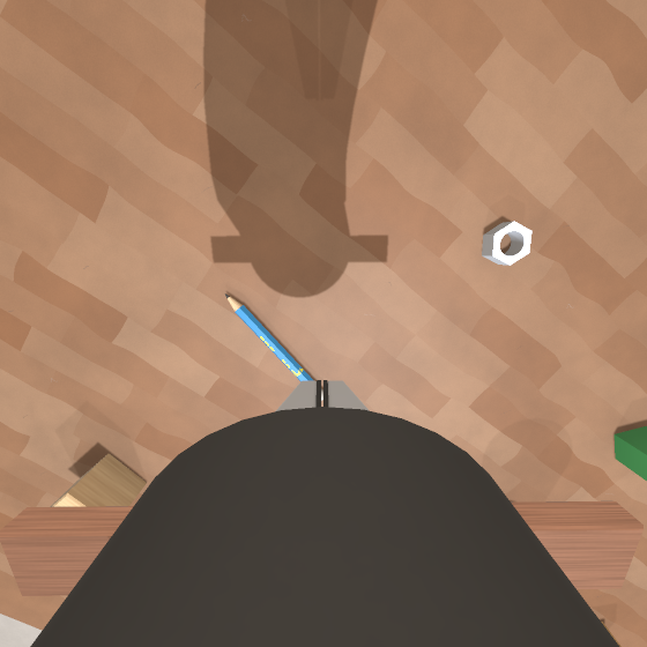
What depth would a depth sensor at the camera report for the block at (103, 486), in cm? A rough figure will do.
approximately 23 cm
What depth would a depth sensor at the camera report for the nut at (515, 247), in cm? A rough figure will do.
approximately 20 cm
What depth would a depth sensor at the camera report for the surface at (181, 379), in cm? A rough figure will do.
approximately 23 cm
